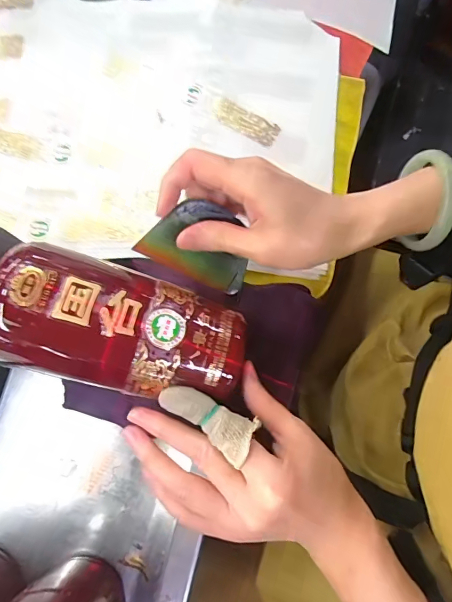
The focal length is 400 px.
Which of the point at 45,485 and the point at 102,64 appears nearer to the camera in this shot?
the point at 45,485

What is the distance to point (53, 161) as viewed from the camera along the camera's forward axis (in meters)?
0.389

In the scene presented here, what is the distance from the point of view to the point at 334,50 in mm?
408

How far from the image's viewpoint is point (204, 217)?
28.4cm

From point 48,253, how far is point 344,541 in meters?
0.270

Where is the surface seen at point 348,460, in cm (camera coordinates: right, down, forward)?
(11.5, 14.9, 37.2)

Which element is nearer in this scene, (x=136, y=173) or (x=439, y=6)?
(x=136, y=173)

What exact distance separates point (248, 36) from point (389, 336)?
341 millimetres

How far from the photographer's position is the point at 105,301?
0.242 meters

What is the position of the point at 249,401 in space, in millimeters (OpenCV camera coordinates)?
(16, 70, 279)

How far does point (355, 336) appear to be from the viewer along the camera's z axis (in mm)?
484

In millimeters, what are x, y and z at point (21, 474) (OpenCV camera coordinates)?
(-176, 149, 342)

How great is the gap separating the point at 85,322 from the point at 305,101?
306 mm

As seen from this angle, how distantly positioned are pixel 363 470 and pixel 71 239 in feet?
1.122

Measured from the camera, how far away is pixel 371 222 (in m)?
0.272

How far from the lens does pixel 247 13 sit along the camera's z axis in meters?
0.424

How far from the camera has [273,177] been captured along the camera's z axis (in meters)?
0.259

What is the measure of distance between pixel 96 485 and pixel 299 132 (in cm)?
36.9

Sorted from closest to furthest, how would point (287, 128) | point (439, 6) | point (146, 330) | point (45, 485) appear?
point (146, 330)
point (45, 485)
point (287, 128)
point (439, 6)

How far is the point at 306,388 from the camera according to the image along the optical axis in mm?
459

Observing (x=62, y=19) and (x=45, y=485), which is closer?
(x=45, y=485)

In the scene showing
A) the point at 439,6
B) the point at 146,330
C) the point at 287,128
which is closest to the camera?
the point at 146,330

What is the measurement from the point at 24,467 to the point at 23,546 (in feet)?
0.202
